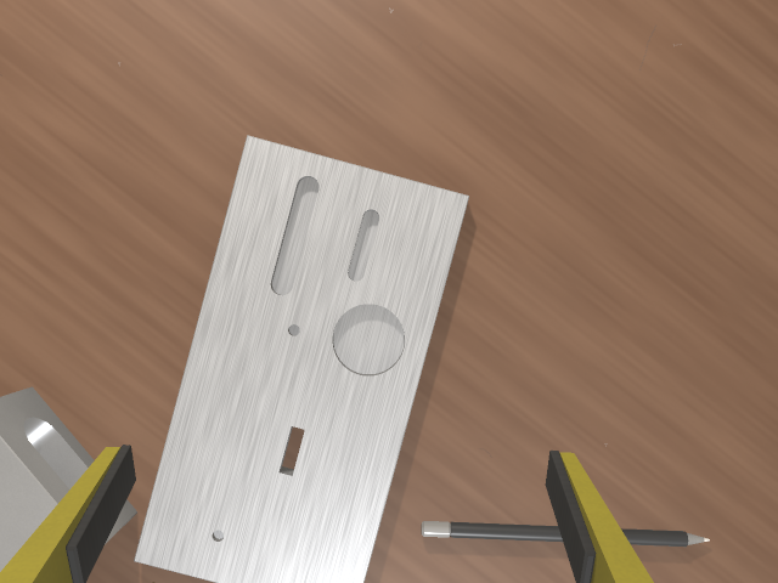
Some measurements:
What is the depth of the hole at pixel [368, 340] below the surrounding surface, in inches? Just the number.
0.2
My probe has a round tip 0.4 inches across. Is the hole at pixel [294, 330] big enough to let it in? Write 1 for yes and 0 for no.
0
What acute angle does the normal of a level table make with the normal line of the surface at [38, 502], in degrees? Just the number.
0
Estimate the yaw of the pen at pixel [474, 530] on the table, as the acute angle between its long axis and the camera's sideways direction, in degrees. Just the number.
3
